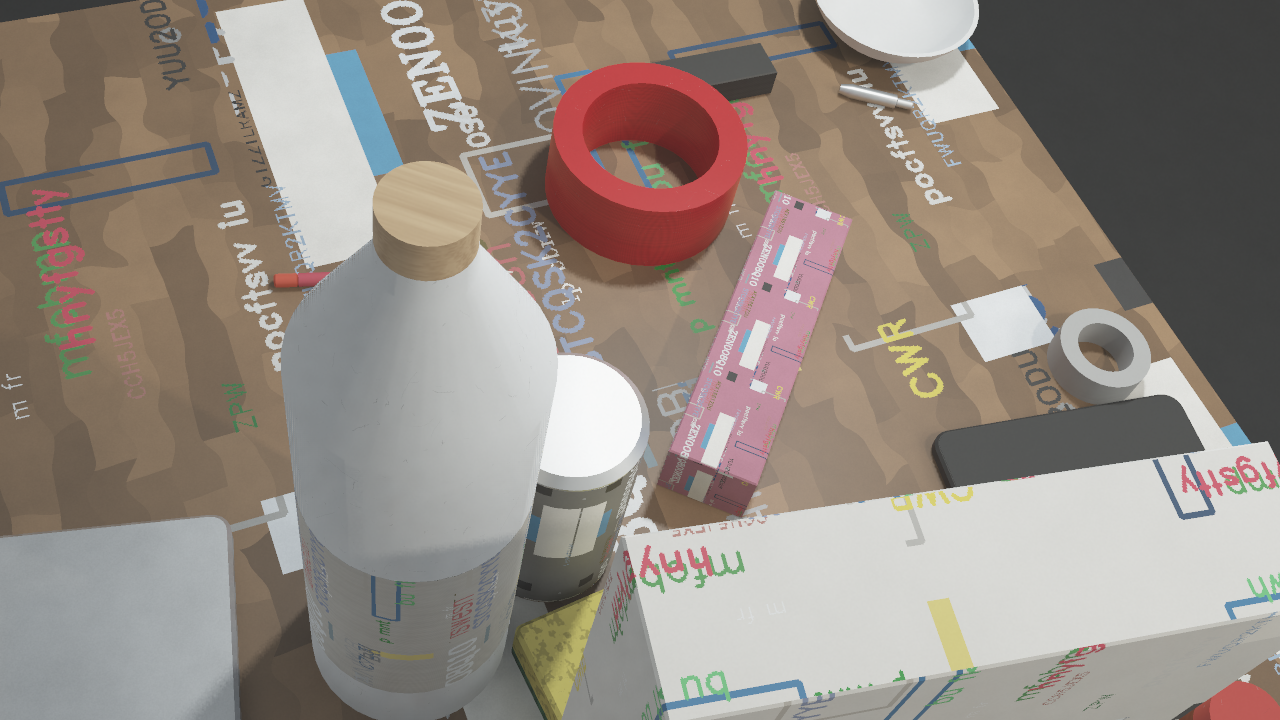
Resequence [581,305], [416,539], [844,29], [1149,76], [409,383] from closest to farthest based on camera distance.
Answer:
1. [409,383]
2. [416,539]
3. [581,305]
4. [844,29]
5. [1149,76]

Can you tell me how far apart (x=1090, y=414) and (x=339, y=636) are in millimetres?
423

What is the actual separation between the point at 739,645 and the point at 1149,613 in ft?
0.367

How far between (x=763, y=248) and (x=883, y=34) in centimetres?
23.2

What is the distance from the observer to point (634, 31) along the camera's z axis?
87.2 cm

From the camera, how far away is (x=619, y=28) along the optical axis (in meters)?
0.872

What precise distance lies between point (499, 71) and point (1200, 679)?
21.94 inches

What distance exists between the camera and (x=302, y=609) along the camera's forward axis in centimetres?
63.9

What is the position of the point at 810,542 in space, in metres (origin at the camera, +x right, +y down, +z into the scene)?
(0.044, 0.047, 0.363)

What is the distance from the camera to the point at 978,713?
0.391m

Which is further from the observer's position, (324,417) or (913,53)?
(913,53)

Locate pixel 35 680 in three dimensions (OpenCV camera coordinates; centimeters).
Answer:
(-25.6, 13.6, 59.1)

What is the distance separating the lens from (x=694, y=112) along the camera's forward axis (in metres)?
0.789

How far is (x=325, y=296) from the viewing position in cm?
42.3

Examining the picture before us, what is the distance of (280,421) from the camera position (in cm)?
68.8

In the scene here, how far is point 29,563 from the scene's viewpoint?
2.029ft

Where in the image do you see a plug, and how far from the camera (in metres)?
(874,96), 0.863 metres

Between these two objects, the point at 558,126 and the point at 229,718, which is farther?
the point at 558,126
